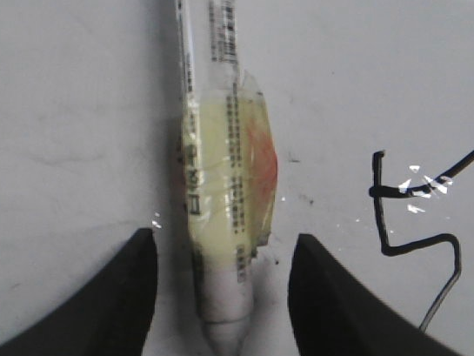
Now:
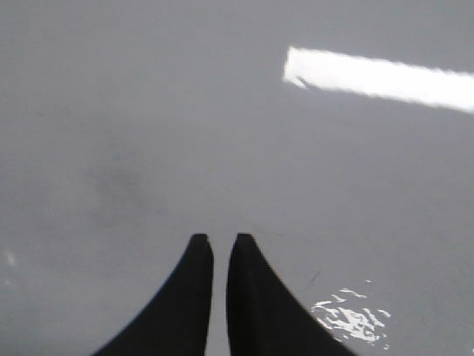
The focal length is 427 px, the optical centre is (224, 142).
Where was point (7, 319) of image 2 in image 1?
out of view
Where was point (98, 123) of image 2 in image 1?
out of view
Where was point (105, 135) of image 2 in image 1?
out of view
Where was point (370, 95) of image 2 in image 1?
out of view
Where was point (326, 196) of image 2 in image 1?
out of view
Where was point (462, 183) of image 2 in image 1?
out of view
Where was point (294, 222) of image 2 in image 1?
out of view
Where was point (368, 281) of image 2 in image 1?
out of view
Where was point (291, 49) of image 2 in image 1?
out of view
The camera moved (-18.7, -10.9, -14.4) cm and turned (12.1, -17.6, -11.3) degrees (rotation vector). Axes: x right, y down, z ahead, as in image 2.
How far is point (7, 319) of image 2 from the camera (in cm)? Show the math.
In image 1: out of view, so can't triangulate
Estimated depth ~ 26.5 cm
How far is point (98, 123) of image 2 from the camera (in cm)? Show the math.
In image 1: out of view, so can't triangulate
Estimated depth ~ 29.4 cm
